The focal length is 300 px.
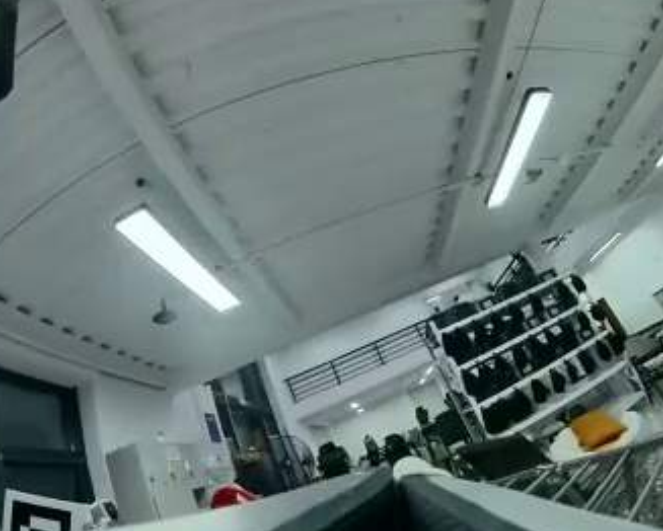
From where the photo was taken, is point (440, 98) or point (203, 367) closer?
point (440, 98)

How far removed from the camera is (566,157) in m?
2.54

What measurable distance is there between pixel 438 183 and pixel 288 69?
5.654 feet

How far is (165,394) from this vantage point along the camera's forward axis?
3.69m

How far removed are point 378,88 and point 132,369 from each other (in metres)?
3.72

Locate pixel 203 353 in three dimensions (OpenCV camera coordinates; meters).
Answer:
(-1.695, 1.092, 3.835)

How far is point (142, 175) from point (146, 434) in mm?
2846

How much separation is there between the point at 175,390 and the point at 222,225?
2.80 metres

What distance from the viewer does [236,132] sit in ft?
5.92

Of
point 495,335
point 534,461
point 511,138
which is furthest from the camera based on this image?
point 495,335

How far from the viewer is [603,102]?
228.1 centimetres

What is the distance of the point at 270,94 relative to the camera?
168.2 cm

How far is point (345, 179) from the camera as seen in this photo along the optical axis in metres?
2.39

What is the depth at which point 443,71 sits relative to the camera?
5.984 ft

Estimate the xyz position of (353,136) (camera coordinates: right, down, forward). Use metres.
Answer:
(0.133, -0.897, 2.099)

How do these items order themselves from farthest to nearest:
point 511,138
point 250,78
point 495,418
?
point 495,418
point 511,138
point 250,78

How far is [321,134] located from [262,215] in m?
0.77

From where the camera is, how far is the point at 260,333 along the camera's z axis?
385.8cm

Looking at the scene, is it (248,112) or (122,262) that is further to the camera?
(122,262)

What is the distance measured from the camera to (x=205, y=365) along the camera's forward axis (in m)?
3.80

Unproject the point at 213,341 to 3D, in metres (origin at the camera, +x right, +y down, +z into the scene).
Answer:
(-1.479, 0.897, 3.690)

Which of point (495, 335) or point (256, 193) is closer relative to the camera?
point (256, 193)

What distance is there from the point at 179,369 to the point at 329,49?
3922mm
